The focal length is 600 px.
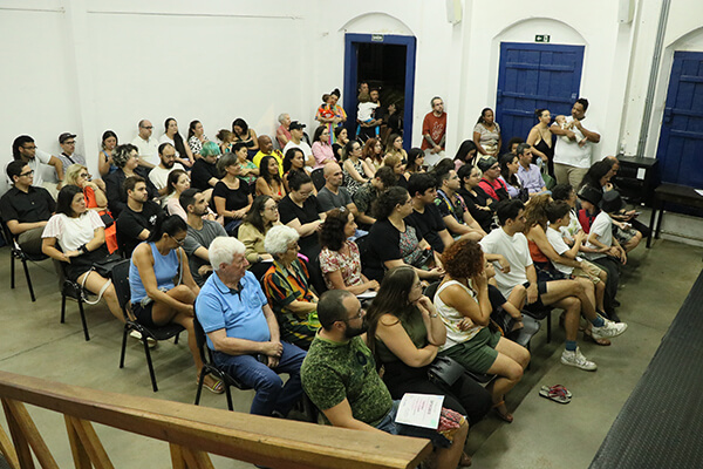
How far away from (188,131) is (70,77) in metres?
1.93

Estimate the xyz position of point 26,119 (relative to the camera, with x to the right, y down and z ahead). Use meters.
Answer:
(-4.00, -1.42, 7.42)

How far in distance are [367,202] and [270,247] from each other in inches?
92.6

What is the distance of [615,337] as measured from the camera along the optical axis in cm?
518

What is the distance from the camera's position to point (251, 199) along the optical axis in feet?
21.2

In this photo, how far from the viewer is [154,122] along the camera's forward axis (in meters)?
8.83

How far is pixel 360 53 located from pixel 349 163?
260 inches

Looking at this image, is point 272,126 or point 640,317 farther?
point 272,126

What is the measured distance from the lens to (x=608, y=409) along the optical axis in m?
4.14

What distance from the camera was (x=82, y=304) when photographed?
532 cm

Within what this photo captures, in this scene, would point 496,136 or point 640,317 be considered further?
point 496,136

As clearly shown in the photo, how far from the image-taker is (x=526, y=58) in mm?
9133

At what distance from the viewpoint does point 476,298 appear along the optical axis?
3789mm

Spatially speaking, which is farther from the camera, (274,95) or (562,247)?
(274,95)

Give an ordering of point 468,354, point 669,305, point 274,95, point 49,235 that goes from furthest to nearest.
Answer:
point 274,95 → point 669,305 → point 49,235 → point 468,354

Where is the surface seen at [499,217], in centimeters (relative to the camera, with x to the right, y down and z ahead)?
(114, -13, 464)

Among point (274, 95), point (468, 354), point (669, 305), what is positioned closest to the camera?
point (468, 354)

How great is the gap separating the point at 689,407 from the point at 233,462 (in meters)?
2.41

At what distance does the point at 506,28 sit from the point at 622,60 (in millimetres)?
1815

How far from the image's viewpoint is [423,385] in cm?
337

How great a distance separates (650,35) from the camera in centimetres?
802

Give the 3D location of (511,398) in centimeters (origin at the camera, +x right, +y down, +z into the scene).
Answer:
(113, 116, 427)

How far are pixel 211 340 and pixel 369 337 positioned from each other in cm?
92
